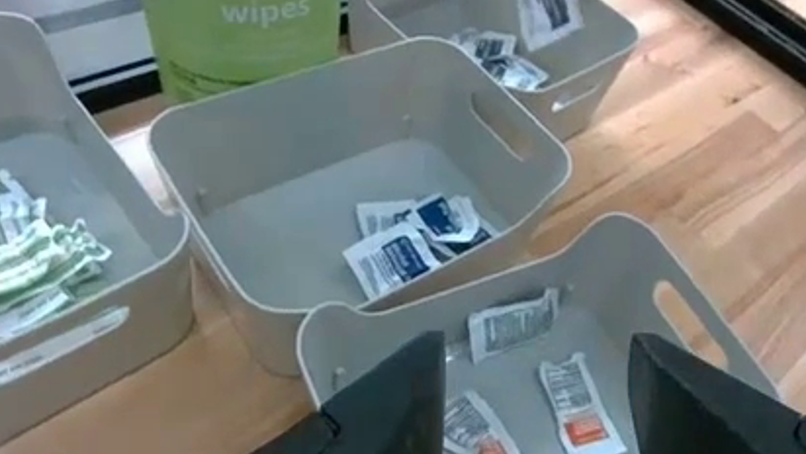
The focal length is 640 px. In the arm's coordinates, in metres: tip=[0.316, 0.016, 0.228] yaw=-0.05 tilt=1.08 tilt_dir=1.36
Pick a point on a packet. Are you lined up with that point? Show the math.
Packet: pixel (542, 0)
Spot straight below the gripper: below the image
Gap right in the image ≈ 0.066 m
Gap up in the image ≈ 0.348 m
Image right, in the arm's axes = (cos(yaw), sin(yaw)) = (cos(-0.05), sin(-0.05)) = (0.999, -0.050)
Image up, in the arm's axes = (-sin(yaw), cos(yaw)) = (0.050, 0.999)
Move = gap right * image right + gap up * image up = 0.066 * (0.999, -0.050) + 0.348 * (0.050, 0.999) = (0.083, 0.344) m
Goal = tip + move = (0.316, 0.016) + (0.083, 0.344) = (0.399, 0.360) m
Distance to move = sqrt(0.083^2 + 0.344^2) = 0.354 m
Lined up (within 0.02 m)? 0.354 >= 0.02, so no
